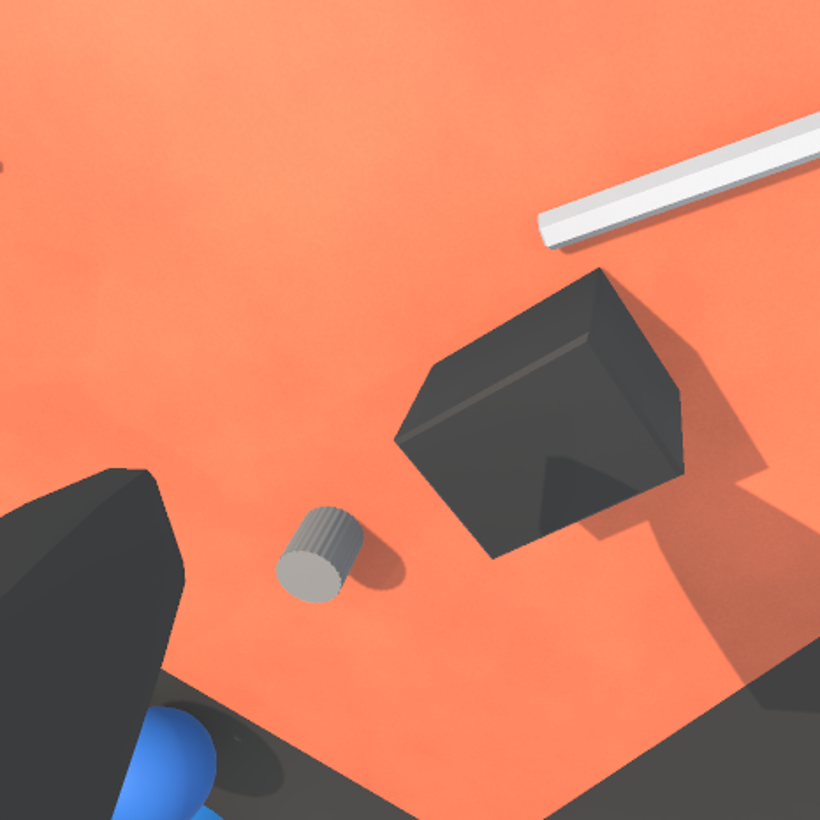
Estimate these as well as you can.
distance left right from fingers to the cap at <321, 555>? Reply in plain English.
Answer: Close to 0.052 m to the left.
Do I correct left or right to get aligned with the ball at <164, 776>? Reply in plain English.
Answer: Looks like left.
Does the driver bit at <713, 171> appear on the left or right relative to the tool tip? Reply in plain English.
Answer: The answer is right.
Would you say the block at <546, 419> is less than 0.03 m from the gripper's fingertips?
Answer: No.
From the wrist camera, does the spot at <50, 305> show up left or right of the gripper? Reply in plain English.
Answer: Left for the spot at <50, 305>.
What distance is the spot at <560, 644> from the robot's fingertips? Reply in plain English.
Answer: approx 0.148 m
